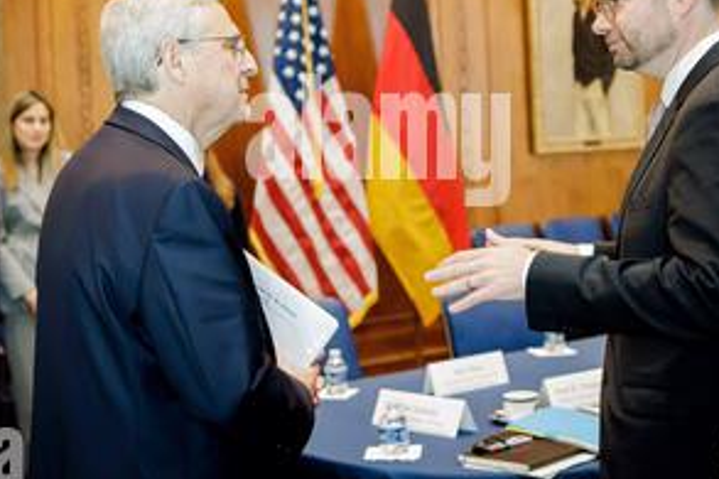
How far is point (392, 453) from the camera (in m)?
2.50
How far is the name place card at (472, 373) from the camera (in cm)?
312.3
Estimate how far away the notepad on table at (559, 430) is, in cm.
259.4
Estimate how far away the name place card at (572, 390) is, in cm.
288.4
